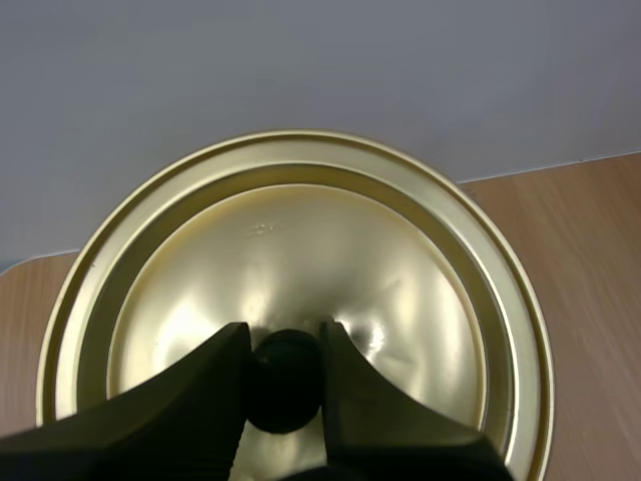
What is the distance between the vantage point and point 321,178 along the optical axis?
0.144m

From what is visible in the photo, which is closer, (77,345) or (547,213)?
(77,345)

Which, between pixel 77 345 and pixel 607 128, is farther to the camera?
pixel 607 128

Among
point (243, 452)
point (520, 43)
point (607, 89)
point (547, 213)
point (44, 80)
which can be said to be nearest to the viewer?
point (243, 452)

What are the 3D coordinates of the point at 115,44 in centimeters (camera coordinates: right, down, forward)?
(-8.1, -7.5, 14.8)

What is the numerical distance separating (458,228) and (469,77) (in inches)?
4.37

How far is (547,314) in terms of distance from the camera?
0.264 m

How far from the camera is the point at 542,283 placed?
0.273 meters

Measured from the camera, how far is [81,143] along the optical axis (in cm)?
19.4

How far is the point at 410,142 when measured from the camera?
249mm

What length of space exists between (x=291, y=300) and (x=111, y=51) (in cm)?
12.0

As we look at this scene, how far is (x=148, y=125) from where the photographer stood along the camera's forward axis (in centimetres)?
19.2

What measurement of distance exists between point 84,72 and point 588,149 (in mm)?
335

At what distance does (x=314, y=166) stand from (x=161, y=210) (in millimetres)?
57

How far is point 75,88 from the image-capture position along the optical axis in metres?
0.163

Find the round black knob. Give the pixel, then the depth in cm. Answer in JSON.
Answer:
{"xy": [285, 391], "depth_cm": 11.5}

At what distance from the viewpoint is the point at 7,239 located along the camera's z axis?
10.32 inches

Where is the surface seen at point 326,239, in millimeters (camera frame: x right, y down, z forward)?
(-1, 0, 145)
